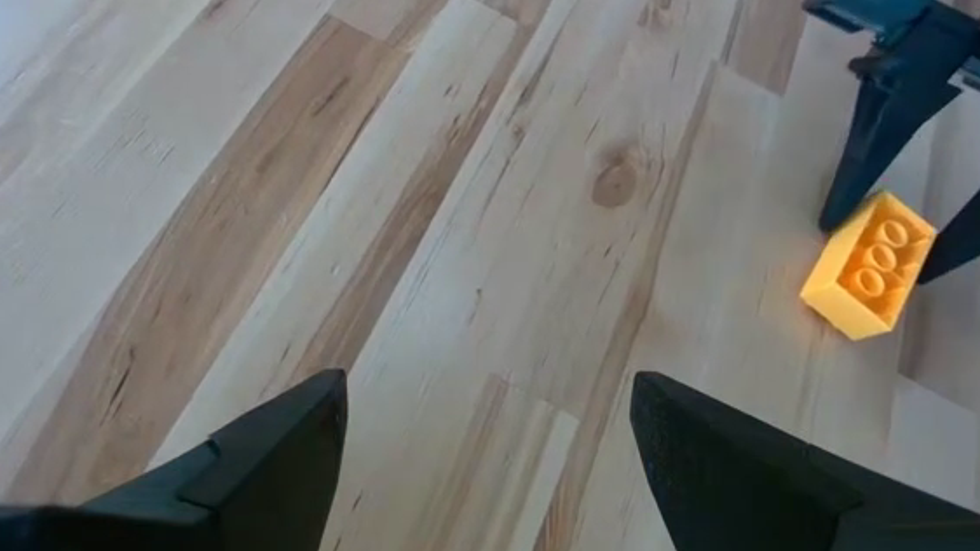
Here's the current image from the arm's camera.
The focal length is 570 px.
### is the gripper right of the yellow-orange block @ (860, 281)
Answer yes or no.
no

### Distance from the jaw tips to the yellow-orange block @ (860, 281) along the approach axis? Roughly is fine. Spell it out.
fourteen centimetres

